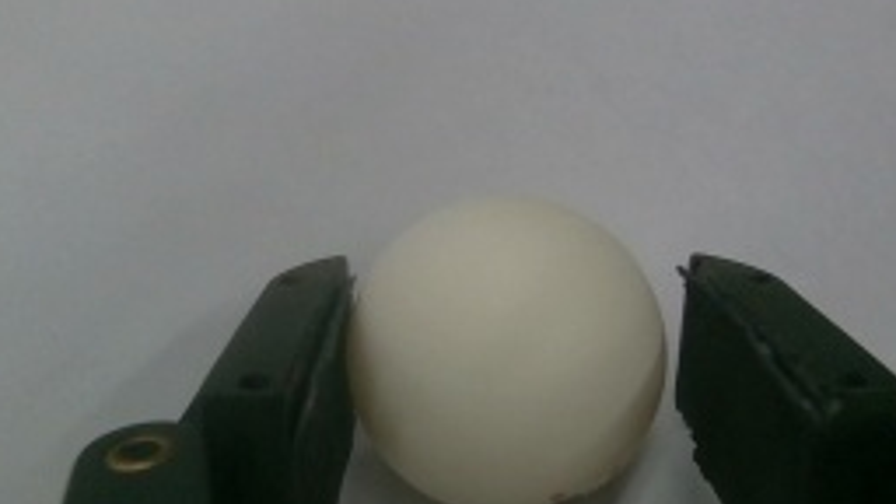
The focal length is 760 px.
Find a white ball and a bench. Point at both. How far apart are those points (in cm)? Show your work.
White ball: pixel (509, 355), depth ~ 7.1 cm
Bench: pixel (54, 61), depth ~ 14.8 cm
Gap across the image ~ 9.6 cm
Depth gap = 14.8 - 7.1 = 7.7 cm
Total distance = sqrt(gap across the image**2 + depth gap**2) = sqrt(9.6**2 + 7.7**2) = 12.3 cm
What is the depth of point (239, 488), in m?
0.07
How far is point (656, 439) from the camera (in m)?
0.12
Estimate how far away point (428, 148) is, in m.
0.14
